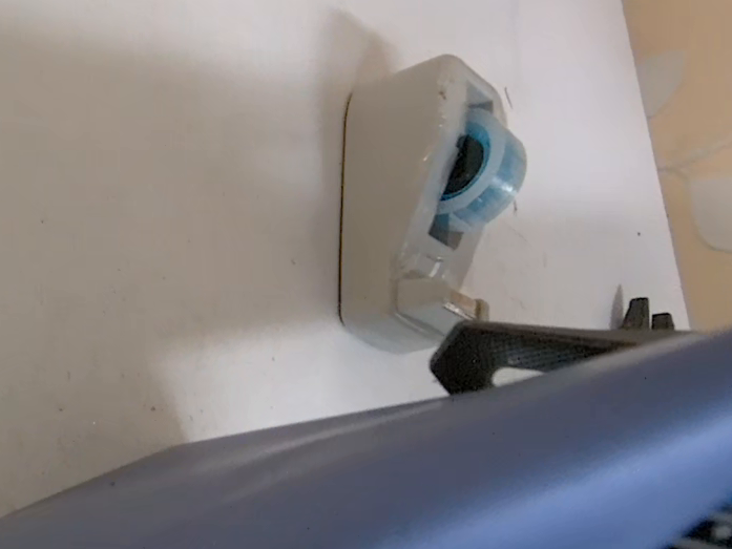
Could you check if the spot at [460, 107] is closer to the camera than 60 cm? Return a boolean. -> true
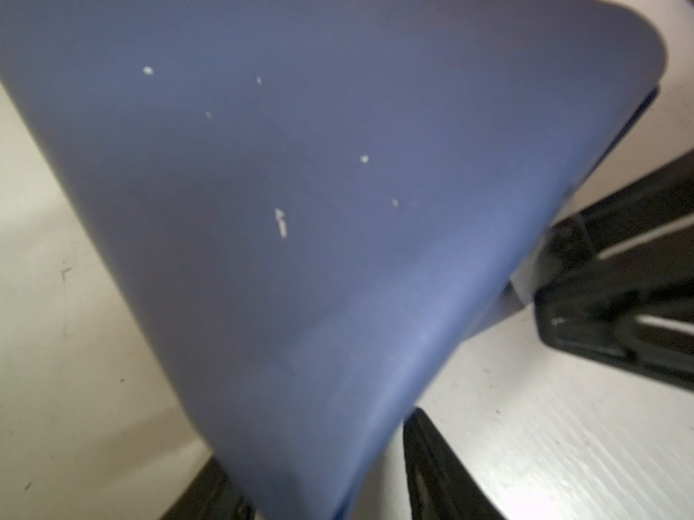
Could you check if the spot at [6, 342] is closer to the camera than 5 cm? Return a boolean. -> false
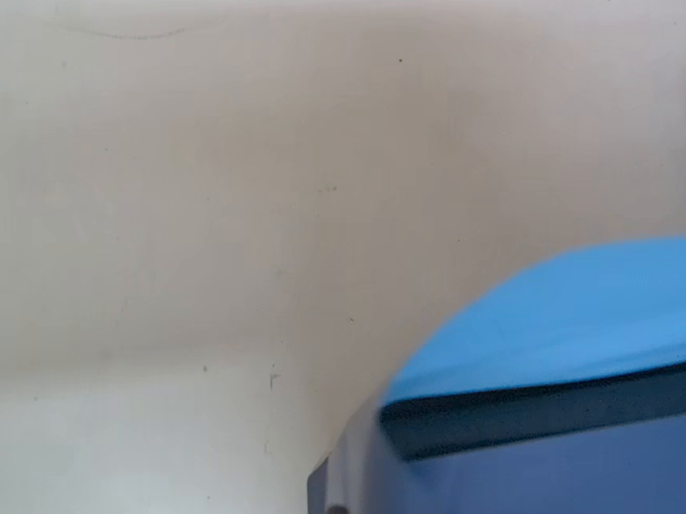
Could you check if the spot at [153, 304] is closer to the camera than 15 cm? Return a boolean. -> false
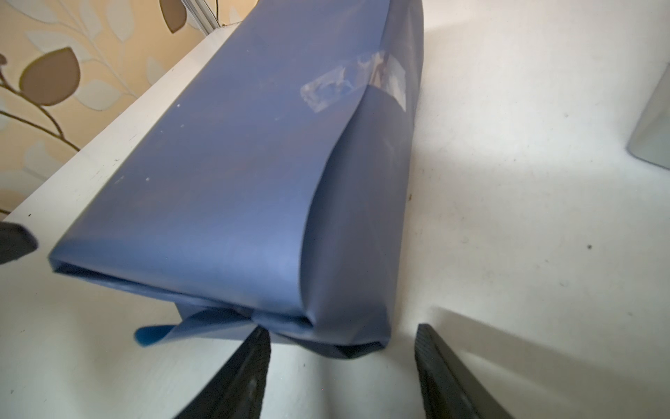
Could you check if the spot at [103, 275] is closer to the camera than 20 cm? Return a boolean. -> true
